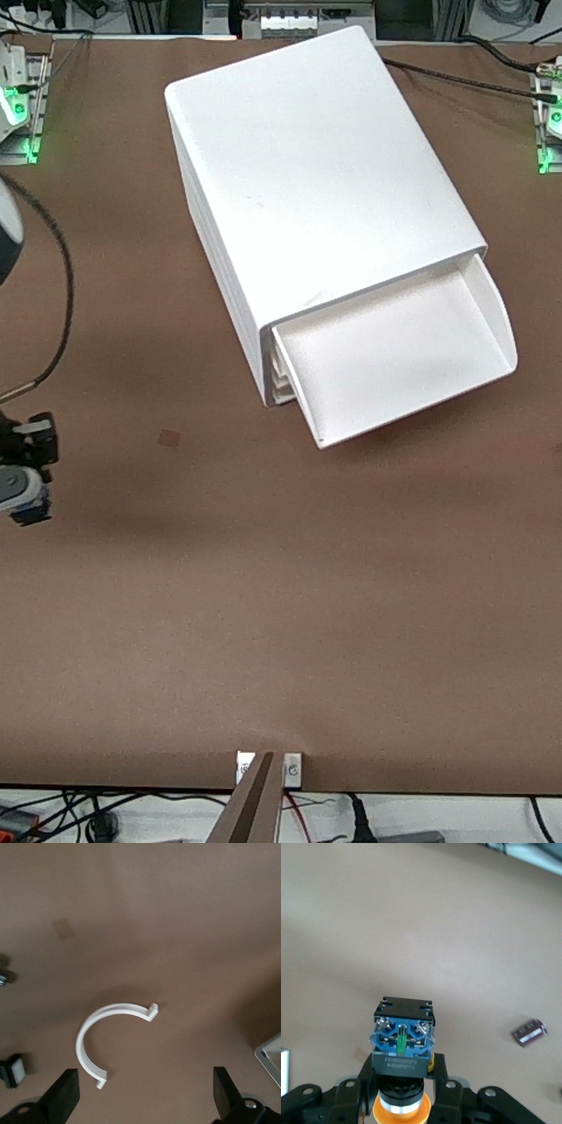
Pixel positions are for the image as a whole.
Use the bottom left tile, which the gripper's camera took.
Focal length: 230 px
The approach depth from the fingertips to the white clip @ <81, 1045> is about 9.1 inches.
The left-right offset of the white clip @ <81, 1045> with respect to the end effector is 5.2 inches left.
